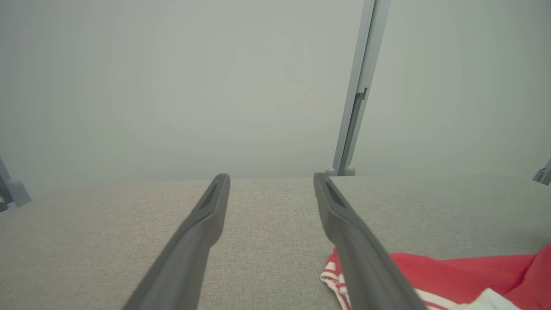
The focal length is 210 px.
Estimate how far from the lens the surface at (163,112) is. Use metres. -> Around 0.556 metres.
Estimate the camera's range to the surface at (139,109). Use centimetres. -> Around 54.2 centimetres.
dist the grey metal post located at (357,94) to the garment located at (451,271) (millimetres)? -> Around 553 millimetres.
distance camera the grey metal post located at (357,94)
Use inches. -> Around 25.4 inches.
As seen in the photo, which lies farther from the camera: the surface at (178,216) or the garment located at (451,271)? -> The surface at (178,216).
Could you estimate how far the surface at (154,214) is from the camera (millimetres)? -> Around 281 millimetres.
